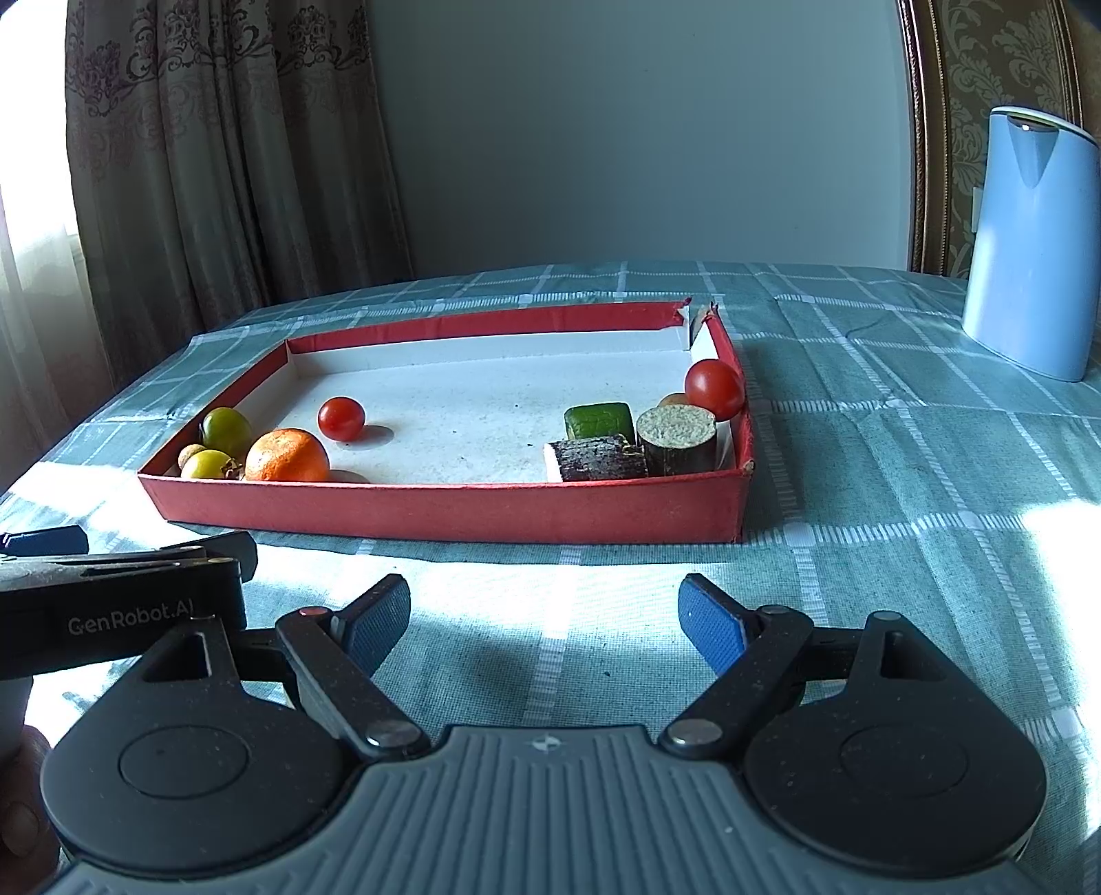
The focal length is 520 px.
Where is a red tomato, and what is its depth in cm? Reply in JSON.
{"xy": [341, 418], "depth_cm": 27.2}
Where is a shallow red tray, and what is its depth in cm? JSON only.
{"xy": [448, 513], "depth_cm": 19.3}
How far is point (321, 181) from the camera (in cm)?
100.2
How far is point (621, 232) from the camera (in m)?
1.059
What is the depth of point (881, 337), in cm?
33.8
